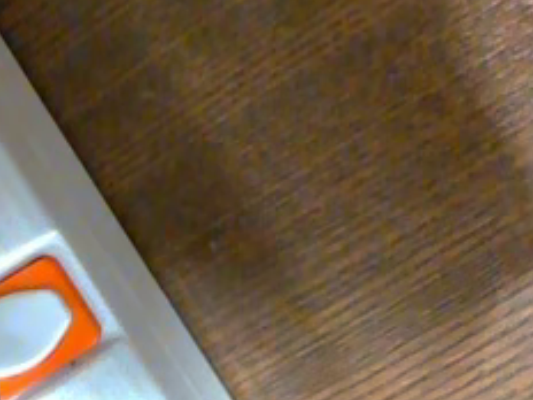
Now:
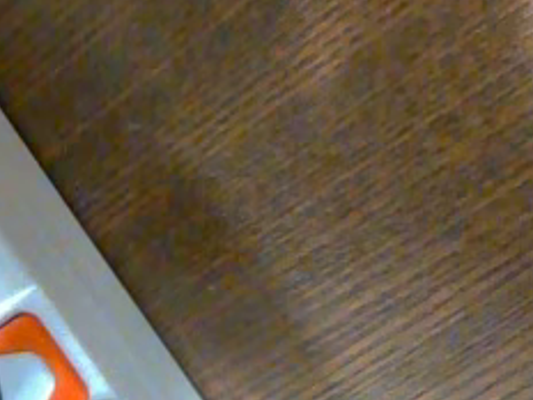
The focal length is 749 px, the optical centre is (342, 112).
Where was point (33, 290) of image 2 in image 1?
[53, 236]
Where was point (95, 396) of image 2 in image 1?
[106, 333]
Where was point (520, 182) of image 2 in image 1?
[496, 156]
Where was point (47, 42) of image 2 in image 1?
[71, 14]
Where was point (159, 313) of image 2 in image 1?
[162, 268]
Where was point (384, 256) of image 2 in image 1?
[372, 220]
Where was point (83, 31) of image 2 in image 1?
[106, 5]
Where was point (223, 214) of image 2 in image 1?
[227, 178]
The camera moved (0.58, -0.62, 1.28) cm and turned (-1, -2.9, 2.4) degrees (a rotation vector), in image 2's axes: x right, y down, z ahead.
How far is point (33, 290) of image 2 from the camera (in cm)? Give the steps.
Match in image 1: (53, 236)
Lens distortion: small
With the camera's turn undone = (53, 236) rotated by (1, 2.9, -2.4) degrees = (102, 231)
Parallax in x = 102 - 33 = 69 px
Pixels from centre = 102 - 342 = -240 px
Depth = (focal length * move right - pixels from centre * move ahead) / parallax = (749 * 0.58 - (-240) * 1.28) / 69 = (434.42 - (-307.2)) / 69 = 741.62 / 69 = 10.7 cm
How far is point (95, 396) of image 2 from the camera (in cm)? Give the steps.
Match in image 1: (106, 333)
Lens distortion: small
With the camera's turn undone = (106, 333) rotated by (1, 2.9, -2.4) degrees = (157, 325)
Parallax in y = 325 - 396 = -71 px
Pixels from centre = 325 - 112 = 213 px
Depth = (focal length * move down - pixels from centre * move ahead) / parallax = (749 * (-0.62) - 213 * 1.28) / (-71) = (-464.38 - 272.64) / (-71) = -737.02 / (-71) = 10.4 cm
